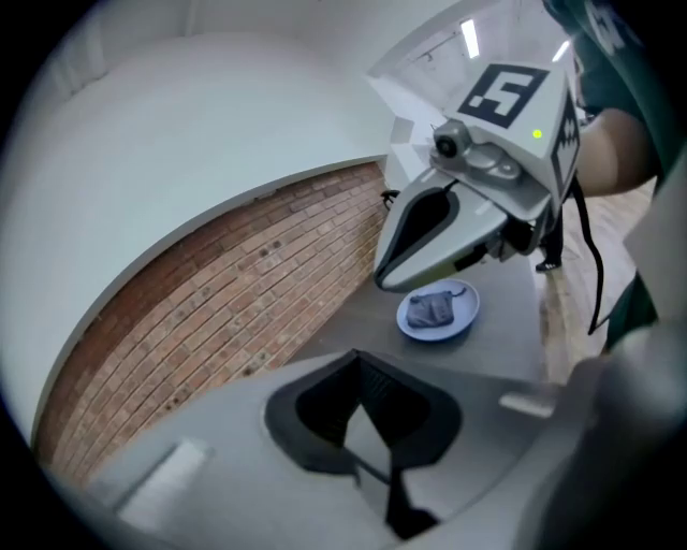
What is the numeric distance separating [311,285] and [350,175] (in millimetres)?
786

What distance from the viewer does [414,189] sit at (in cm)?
13.4

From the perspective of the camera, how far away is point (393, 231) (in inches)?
5.45

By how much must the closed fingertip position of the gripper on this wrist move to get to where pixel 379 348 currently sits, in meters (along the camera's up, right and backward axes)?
(-0.185, 0.085, -0.365)

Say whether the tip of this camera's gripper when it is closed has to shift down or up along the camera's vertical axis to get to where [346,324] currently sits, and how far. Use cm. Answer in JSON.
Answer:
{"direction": "down", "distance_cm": 17.6}

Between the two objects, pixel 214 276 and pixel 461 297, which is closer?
pixel 461 297

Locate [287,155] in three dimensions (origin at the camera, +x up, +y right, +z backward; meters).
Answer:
(0.540, -0.287, -0.624)

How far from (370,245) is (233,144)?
920 millimetres

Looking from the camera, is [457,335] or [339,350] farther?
[339,350]

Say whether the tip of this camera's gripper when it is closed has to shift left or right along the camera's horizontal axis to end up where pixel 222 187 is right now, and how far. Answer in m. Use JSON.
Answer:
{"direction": "left", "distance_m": 0.478}

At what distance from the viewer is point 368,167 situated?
1.135 m

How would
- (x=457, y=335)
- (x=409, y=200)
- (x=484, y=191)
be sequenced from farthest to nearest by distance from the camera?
(x=457, y=335) → (x=409, y=200) → (x=484, y=191)

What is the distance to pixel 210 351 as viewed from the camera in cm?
50.3

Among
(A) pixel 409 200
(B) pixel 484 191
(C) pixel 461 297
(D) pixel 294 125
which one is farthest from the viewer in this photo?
(D) pixel 294 125

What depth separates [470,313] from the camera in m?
0.369

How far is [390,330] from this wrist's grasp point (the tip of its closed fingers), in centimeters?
44.9

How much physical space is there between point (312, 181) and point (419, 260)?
935 millimetres

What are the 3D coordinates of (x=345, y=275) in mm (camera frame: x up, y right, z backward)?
(-17, -26, -918)

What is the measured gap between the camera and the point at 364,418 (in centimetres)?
25.0

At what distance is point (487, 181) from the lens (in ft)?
0.257

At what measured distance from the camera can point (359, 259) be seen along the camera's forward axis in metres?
0.988

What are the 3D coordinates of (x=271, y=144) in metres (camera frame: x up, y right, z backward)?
(0.579, -0.355, -0.578)

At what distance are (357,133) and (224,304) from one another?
127.4cm

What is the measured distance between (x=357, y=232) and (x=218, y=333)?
907 millimetres

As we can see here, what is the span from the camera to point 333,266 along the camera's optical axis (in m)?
0.880

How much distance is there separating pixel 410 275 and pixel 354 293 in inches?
31.48

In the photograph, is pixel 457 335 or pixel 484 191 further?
pixel 457 335
